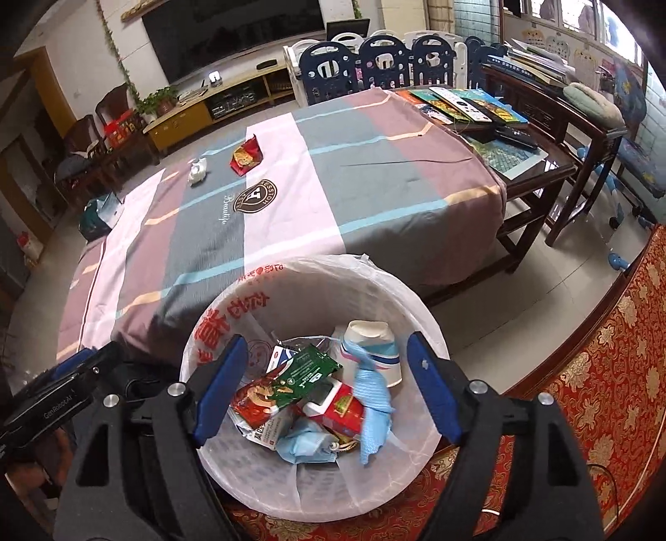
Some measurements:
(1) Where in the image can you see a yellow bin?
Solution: No yellow bin in view
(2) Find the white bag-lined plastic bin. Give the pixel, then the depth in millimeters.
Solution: (416,316), 230 millimeters
